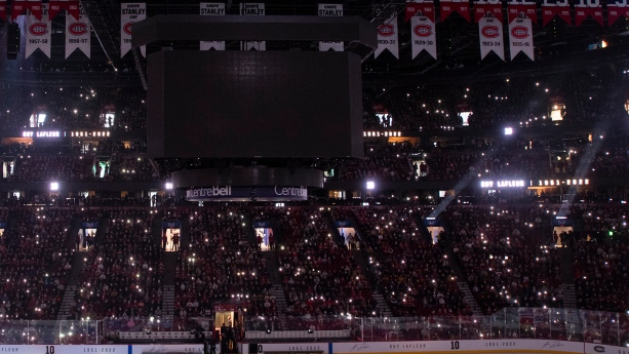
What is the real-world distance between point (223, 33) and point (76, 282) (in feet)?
73.5

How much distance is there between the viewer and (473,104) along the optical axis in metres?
49.6

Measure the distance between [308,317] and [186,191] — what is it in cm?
1165

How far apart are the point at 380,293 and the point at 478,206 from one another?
11851mm

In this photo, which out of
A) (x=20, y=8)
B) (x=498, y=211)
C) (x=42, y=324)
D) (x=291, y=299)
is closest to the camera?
(x=20, y=8)

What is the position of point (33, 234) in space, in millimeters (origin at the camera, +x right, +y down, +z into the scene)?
(-17711, 3582, 36001)

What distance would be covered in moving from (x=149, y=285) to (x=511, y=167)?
27.1 m

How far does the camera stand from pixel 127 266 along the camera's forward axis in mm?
33861

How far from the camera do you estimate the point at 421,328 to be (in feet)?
98.5

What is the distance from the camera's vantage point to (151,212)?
39751 mm

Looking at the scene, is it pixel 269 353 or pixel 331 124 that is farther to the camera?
pixel 269 353

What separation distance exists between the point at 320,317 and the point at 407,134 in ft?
68.1

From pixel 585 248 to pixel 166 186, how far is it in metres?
26.1

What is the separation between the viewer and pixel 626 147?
1714 inches

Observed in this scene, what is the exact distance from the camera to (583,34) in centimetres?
3758

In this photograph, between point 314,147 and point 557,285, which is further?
point 557,285

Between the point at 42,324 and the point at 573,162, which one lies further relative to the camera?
the point at 573,162

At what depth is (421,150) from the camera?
46952 millimetres

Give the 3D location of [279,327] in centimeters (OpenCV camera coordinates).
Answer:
(-175, 742, 2953)

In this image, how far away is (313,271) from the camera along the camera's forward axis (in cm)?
3574

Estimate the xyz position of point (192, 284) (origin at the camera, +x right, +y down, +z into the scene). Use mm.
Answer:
(-6876, 6064, 33265)

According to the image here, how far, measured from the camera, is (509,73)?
45589mm

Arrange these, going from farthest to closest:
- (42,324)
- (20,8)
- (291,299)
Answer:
(291,299) > (42,324) > (20,8)
